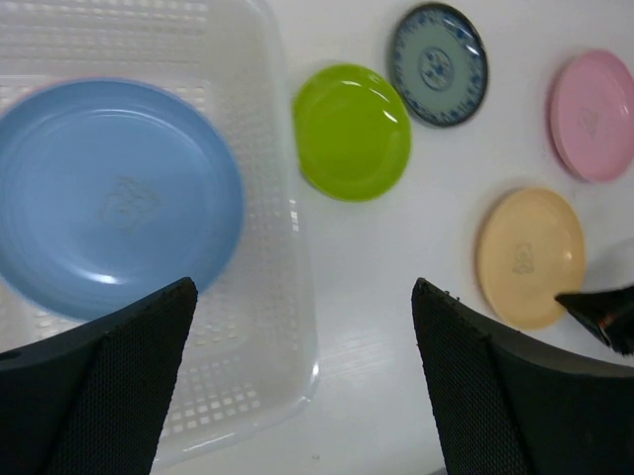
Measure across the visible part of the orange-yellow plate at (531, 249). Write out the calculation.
Real size ≈ 20.2 cm
Edge pixels: (530, 188), (530, 329)
Size in the image = 329 - 188 = 141 px
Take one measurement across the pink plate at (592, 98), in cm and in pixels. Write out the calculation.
Real size ≈ 19.5 cm
Edge pixels: (591, 50), (591, 180)
Size in the image = 180 - 50 = 130 px
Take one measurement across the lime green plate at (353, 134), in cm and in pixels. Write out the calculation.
Real size ≈ 14.9 cm
Edge pixels: (352, 64), (352, 200)
Size in the image = 200 - 64 = 136 px
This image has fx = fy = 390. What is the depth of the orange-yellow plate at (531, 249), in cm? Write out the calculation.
Distance from the camera = focal length * real size / size in the image = 390 * 20.2 / 141 = 55.9 cm
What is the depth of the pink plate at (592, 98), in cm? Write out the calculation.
Distance from the camera = focal length * real size / size in the image = 390 * 19.5 / 130 = 58.5 cm
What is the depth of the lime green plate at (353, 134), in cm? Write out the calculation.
Distance from the camera = focal length * real size / size in the image = 390 * 14.9 / 136 = 42.7 cm
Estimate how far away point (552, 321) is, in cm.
56.8
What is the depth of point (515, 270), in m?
0.547
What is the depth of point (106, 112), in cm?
31.5
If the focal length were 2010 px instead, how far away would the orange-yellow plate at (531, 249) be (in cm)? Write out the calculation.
Distance from the camera = focal length * real size / size in the image = 2010 * 20.2 / 141 = 288.0 cm
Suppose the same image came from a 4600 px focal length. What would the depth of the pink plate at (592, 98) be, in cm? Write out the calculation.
Distance from the camera = focal length * real size / size in the image = 4600 * 19.5 / 130 = 690.0 cm
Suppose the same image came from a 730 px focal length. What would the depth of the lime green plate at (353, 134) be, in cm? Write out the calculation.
Distance from the camera = focal length * real size / size in the image = 730 * 14.9 / 136 = 80.0 cm
